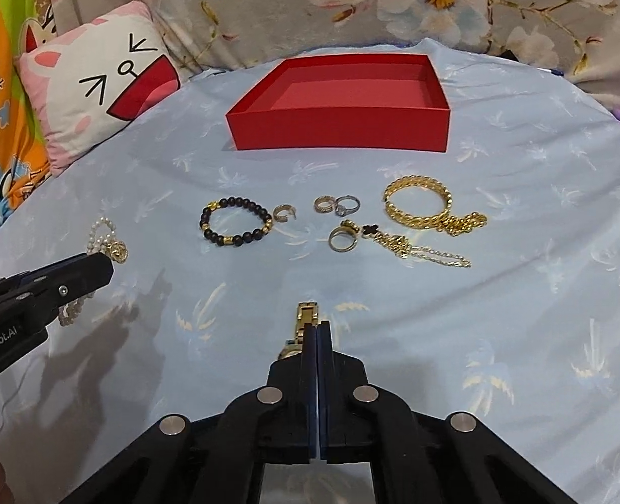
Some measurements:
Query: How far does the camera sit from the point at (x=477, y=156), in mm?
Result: 282
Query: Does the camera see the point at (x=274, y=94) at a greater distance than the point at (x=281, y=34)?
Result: no
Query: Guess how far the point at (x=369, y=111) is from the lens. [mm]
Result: 278
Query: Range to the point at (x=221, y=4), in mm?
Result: 491
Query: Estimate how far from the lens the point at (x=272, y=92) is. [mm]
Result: 425
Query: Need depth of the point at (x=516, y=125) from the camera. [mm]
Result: 321
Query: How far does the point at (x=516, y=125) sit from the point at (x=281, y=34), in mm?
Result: 506
